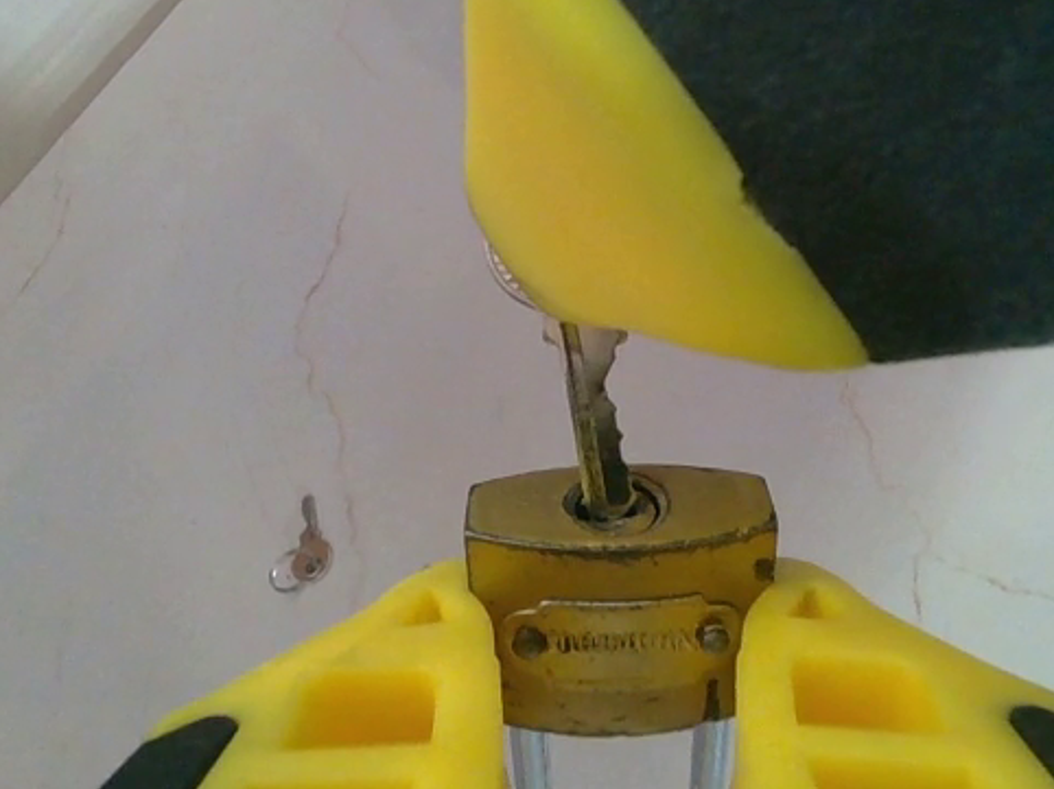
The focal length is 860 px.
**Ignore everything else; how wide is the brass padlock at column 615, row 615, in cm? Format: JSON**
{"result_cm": 2.6}

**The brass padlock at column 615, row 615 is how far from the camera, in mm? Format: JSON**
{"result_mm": 80}

